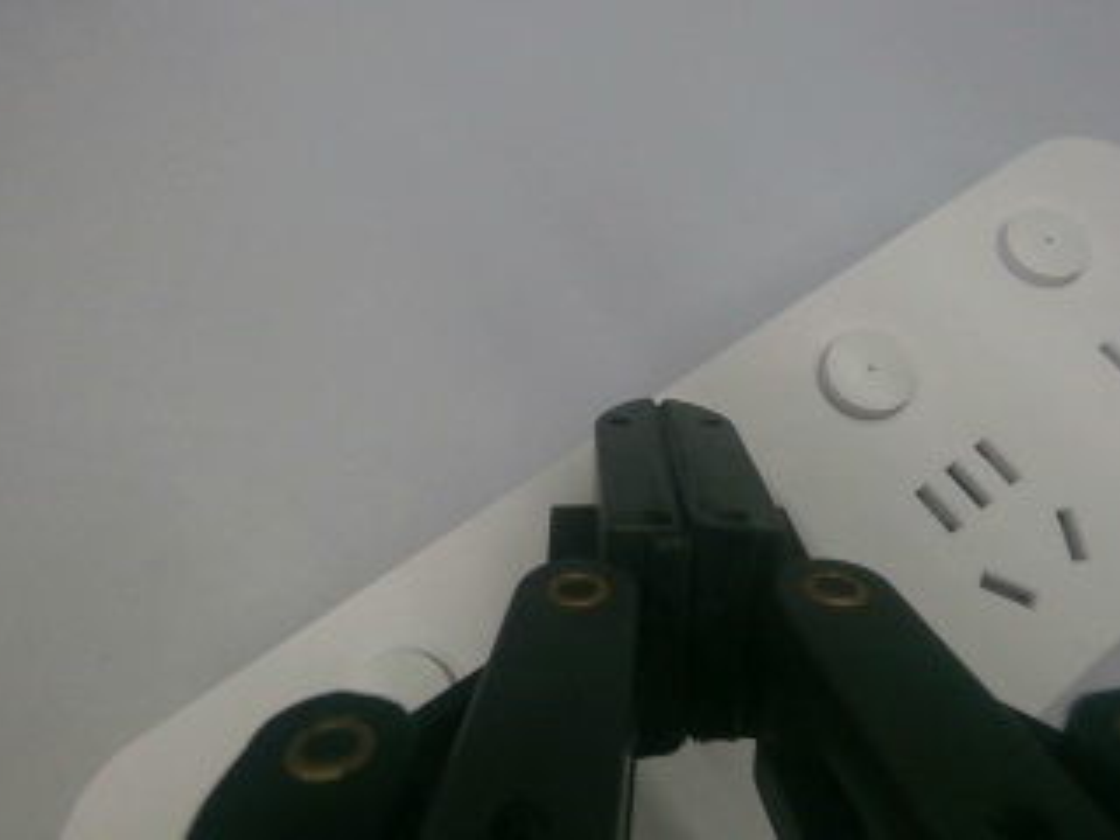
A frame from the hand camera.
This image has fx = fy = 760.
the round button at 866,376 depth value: 12 cm
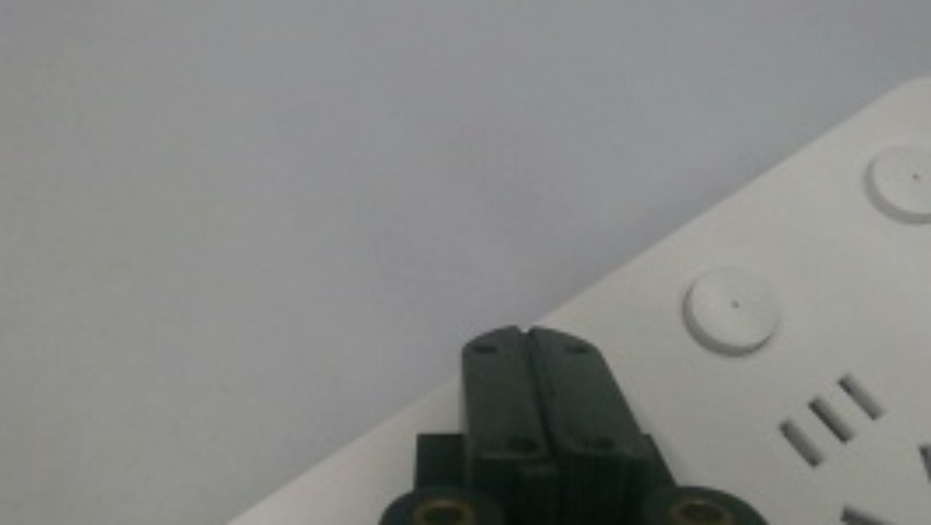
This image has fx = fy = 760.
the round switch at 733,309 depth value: 12 cm
